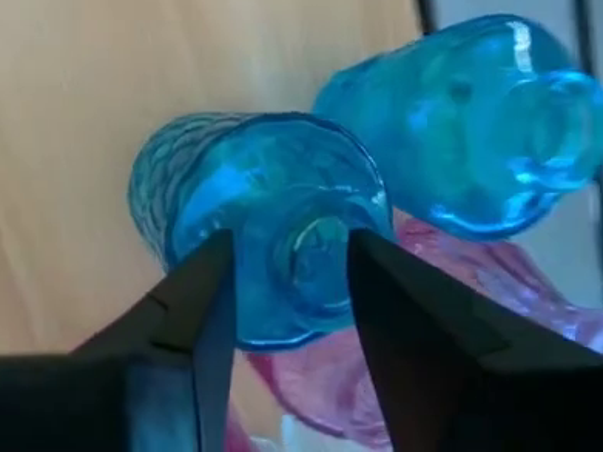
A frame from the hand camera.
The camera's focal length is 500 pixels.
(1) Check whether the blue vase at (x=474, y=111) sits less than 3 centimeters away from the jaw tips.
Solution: no
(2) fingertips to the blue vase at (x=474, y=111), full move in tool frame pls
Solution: 5.2 centimeters to the right; 2.5 centimeters up; 3.6 centimeters forward
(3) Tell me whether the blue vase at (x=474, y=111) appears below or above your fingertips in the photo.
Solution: above
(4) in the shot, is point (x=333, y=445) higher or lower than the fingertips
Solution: lower
